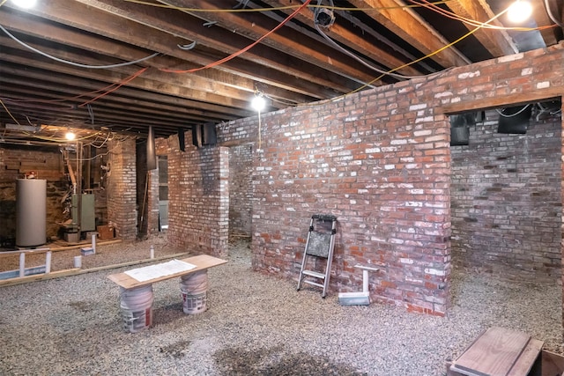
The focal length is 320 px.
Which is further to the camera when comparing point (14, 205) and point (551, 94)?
point (14, 205)

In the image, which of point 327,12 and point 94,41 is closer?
point 327,12

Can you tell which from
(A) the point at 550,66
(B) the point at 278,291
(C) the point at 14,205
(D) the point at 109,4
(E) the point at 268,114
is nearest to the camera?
(D) the point at 109,4

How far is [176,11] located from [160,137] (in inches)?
216

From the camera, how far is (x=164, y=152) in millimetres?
7367

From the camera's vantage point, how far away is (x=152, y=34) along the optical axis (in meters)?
2.70

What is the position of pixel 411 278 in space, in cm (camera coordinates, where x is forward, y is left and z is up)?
(353, -142, -100)

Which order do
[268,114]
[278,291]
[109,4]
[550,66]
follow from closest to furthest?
[109,4]
[550,66]
[278,291]
[268,114]

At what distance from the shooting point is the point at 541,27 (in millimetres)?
2430

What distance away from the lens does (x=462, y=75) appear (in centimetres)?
320

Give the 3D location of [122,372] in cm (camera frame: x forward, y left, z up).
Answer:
(244, 122, -140)

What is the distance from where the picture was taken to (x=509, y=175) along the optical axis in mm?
4562

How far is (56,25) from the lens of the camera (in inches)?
102

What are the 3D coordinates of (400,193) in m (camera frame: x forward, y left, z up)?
(3.61, -1.33, -0.06)

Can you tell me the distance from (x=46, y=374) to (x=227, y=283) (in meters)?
2.40

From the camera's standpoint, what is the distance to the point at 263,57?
3.06m

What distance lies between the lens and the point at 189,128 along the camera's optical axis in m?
6.52

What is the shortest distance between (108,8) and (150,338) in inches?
108

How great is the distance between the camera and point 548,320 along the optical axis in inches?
130

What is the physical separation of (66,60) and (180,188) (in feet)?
13.4

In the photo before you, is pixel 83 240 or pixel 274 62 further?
pixel 83 240

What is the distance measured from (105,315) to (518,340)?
379cm

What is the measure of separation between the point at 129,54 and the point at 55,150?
744cm
